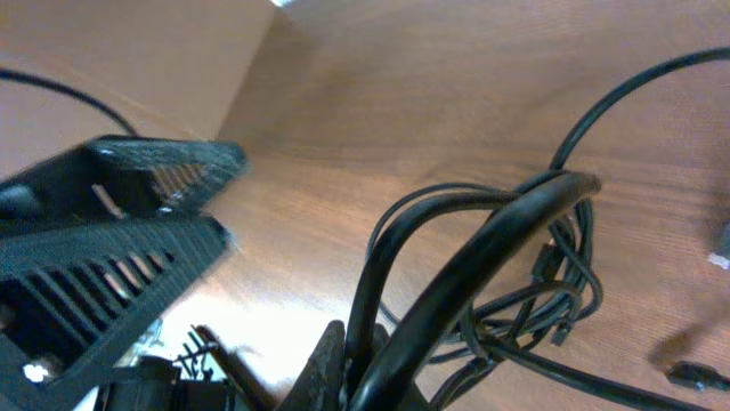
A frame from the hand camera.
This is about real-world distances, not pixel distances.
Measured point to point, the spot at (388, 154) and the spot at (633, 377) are 0.324 m apart.
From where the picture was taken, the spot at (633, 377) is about 0.233 m away.
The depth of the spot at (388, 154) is 0.470 m.
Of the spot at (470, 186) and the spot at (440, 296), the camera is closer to the spot at (440, 296).
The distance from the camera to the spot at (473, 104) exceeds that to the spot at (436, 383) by 0.090 m.
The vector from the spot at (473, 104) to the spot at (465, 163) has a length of 0.073 m.
